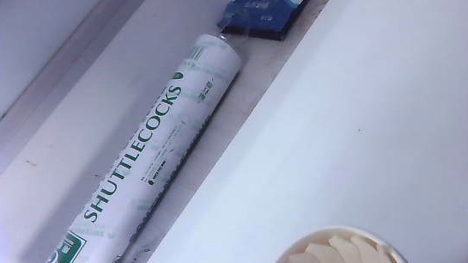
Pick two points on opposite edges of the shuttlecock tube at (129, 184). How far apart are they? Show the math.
Actual span ≈ 6.3 cm
Edge pixels: (109, 172), (155, 201)
Apparent span = √((155 - 109)² + (201 - 172)²) = 54 px
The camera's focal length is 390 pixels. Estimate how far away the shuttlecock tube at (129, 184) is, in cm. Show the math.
Distance from the camera = focal length · actual span / apparent span = 390 · 6.3 / 54 = 45.5 cm
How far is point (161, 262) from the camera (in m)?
0.364
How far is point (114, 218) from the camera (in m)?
0.443
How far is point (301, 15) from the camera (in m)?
0.534
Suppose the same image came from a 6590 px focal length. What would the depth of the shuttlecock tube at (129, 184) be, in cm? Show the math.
Distance from the camera = focal length · actual span / apparent span = 6590 · 6.3 / 54 = 768.8 cm
